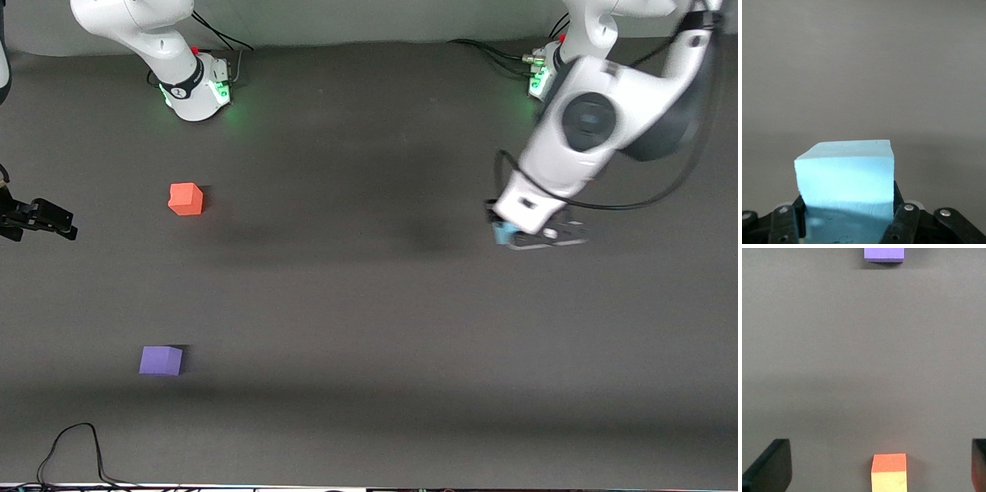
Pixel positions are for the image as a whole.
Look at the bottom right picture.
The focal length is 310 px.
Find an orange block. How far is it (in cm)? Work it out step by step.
Position in the image: (889, 477)
Endpoints: (870, 479), (907, 479)
Apparent size = 907 - 870 = 37 px
True size ≈ 6.4 cm
Distance from the camera = focal length * true size / apparent size = 310 * 6.4 / 37 = 53.6 cm
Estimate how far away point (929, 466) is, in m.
0.580
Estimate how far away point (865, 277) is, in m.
0.528
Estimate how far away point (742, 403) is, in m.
0.565
